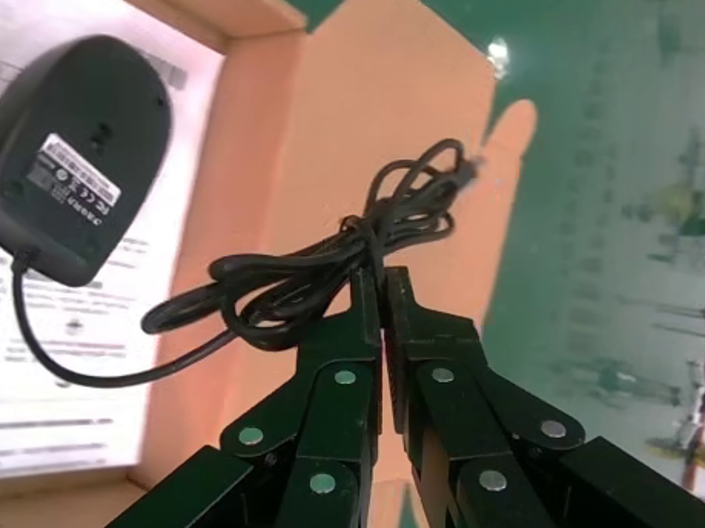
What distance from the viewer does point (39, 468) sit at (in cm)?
28.8

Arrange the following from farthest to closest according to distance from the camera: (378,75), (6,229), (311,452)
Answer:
(378,75) → (6,229) → (311,452)

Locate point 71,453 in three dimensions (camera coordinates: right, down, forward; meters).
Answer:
(-0.129, 0.087, 0.301)

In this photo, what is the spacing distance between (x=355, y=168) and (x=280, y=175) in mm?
56

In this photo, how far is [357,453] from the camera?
0.095m

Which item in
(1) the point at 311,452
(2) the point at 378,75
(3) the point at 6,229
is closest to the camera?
(1) the point at 311,452

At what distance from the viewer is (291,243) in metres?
0.326

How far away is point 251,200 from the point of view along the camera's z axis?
31.7 centimetres

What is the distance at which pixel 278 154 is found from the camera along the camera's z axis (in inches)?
12.33

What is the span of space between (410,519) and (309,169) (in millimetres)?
259

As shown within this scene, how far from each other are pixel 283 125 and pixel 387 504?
25.2cm

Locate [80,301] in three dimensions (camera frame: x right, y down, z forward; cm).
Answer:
(-12.0, 1.7, 29.3)

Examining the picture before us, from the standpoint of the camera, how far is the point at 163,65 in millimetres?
316

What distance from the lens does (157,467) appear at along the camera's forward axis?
32.6cm

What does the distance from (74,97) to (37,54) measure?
0.029 metres

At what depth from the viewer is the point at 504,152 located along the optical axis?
491 mm

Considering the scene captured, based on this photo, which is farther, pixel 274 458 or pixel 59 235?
pixel 59 235

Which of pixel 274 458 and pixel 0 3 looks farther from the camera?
pixel 0 3

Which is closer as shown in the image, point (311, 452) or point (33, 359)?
point (311, 452)

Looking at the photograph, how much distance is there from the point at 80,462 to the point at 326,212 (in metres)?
0.168

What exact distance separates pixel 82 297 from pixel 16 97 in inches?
3.52

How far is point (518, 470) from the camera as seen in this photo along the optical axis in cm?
9.0

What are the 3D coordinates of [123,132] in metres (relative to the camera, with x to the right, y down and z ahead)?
(-0.095, -0.054, 0.277)
